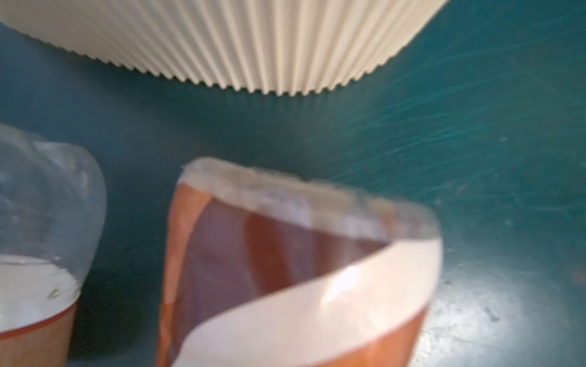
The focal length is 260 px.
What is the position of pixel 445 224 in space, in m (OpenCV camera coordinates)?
(0.053, 0.015, 0.103)

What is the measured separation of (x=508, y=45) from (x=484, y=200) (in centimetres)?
4.9

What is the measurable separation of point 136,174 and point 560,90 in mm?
152

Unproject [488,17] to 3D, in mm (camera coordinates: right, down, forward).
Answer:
(64, -50, 108)

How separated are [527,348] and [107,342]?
0.16 m

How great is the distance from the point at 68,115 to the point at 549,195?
17.9 centimetres

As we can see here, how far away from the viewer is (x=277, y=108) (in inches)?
4.00

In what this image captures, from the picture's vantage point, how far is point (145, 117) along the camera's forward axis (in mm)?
100

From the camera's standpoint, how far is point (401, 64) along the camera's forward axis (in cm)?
10.5

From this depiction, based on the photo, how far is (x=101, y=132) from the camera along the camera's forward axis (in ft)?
0.32

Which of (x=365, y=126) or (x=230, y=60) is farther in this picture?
(x=365, y=126)

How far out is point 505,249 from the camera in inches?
4.06

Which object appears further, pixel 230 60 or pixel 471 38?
pixel 471 38

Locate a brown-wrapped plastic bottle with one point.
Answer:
[290,313]

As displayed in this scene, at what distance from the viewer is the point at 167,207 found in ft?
0.32

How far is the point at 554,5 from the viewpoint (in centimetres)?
10.9

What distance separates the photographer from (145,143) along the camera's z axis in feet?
0.32
